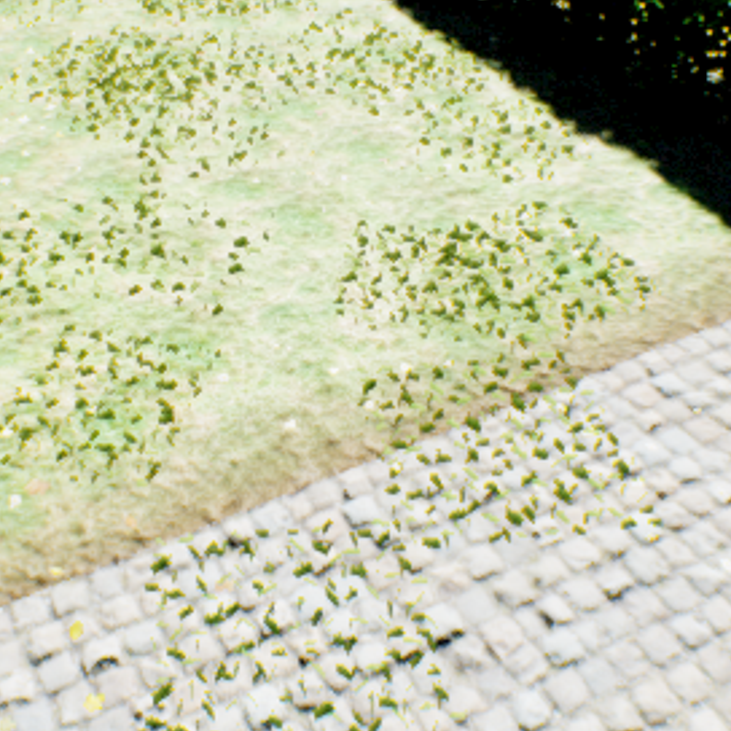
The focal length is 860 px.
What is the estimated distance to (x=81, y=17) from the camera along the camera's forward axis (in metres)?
11.3

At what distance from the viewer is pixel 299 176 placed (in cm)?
842

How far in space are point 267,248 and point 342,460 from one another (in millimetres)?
2443

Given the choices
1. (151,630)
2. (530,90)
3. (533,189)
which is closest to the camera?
(151,630)

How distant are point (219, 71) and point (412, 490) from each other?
6.54m

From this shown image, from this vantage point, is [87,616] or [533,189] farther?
[533,189]

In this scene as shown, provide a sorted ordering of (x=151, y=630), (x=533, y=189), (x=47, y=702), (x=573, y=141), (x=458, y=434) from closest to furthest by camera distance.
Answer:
(x=47, y=702) → (x=151, y=630) → (x=458, y=434) → (x=533, y=189) → (x=573, y=141)

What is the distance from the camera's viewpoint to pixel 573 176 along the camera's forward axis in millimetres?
8542

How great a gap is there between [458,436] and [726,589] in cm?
177

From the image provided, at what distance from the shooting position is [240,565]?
5326 millimetres

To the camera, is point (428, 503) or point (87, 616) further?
point (428, 503)

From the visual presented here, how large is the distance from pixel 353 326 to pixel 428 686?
2.82 metres

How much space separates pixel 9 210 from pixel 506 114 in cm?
535

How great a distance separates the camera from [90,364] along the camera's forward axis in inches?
254

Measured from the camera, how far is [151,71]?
10087 mm

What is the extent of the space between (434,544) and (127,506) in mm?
1930

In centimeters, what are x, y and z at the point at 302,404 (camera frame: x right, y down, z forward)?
(-48, 24, 626)

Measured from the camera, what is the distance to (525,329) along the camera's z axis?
691cm

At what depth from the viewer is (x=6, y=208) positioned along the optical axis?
7.89 m

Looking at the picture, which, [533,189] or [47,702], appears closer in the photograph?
[47,702]

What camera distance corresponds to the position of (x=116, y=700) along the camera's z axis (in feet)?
15.5

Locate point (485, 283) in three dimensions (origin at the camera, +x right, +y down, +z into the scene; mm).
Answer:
(961, -723, 7256)

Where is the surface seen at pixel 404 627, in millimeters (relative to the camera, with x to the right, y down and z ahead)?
(182, 1407, 5117)
